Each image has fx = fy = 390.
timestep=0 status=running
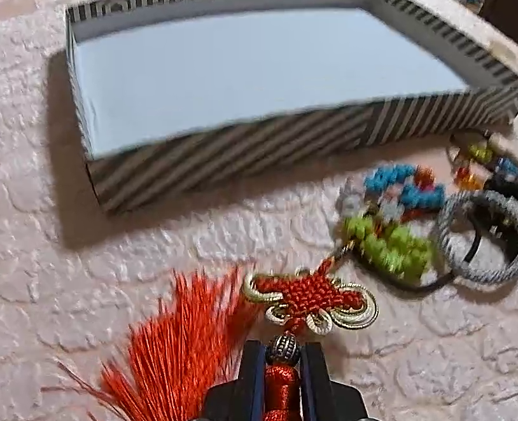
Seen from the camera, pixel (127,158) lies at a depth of 16 centimeters.
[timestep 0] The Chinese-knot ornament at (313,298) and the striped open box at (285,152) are 9 centimeters apart.
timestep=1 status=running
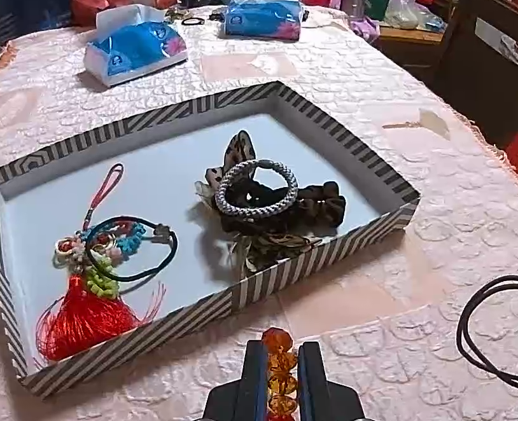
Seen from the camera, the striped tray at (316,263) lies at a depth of 28 centimeters.
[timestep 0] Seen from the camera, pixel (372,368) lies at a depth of 14 centimeters.
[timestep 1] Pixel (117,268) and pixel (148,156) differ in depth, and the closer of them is pixel (117,268).
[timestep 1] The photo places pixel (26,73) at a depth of 55 centimeters.
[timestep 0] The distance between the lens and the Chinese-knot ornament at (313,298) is 13 centimeters.
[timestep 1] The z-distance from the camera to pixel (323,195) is 33 centimeters.
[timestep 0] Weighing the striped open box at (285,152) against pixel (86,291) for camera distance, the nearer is pixel (86,291).
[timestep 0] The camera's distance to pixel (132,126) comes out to 22 centimeters.
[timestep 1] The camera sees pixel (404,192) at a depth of 33 centimeters.
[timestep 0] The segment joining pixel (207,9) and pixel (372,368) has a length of 33 centimeters.
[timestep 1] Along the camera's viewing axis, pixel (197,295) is 27 centimeters out.
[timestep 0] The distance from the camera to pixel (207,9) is 33 centimeters.
